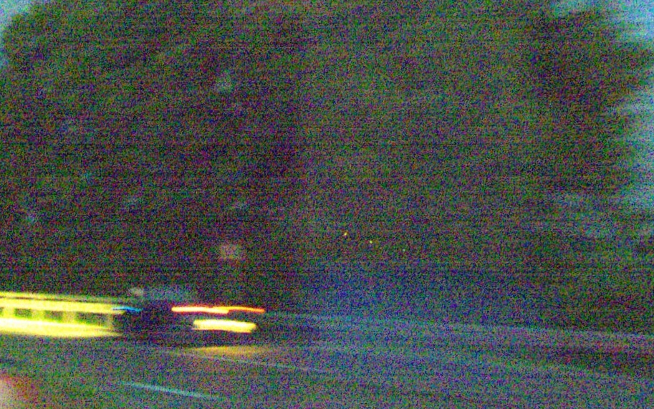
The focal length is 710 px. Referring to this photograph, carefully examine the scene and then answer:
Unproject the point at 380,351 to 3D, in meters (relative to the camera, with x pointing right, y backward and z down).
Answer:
(1.15, -15.55, 3.11)

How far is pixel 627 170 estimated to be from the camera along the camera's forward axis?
17.4 meters

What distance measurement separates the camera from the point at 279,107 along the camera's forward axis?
1881cm

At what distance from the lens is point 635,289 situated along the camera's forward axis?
18734 millimetres

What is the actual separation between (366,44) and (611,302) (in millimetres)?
17538

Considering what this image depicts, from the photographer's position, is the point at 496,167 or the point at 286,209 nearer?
the point at 496,167

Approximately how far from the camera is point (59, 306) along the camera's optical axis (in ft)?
78.8

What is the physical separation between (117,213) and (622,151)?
19050mm

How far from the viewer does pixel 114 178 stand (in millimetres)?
29477

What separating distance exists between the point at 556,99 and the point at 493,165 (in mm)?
1873

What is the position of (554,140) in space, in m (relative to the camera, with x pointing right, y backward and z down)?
(5.00, -16.53, -1.35)

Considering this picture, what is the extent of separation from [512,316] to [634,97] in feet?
18.4

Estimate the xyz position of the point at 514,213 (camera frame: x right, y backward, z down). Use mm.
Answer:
(4484, -17753, 223)

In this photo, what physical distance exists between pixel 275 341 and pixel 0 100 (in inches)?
733

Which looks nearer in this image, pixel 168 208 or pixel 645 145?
pixel 645 145

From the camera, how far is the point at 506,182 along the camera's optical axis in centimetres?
1639

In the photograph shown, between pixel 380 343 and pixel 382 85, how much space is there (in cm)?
1690

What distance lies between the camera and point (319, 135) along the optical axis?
66.8 ft

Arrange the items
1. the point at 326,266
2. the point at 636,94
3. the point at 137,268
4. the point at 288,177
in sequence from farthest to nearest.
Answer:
the point at 137,268 → the point at 288,177 → the point at 326,266 → the point at 636,94

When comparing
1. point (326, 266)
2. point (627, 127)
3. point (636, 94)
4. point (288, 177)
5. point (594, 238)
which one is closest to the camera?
point (636, 94)

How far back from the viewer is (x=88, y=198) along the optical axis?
2957cm

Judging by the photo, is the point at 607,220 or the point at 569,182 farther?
the point at 569,182

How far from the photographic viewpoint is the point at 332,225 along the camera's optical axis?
21.3 m
